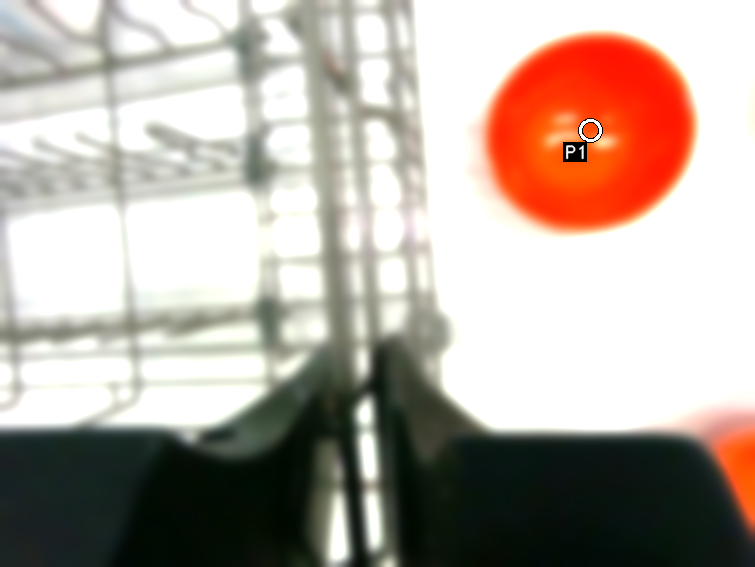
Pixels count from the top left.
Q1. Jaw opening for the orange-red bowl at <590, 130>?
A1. 4 inches

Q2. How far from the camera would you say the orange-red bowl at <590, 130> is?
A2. 11 inches

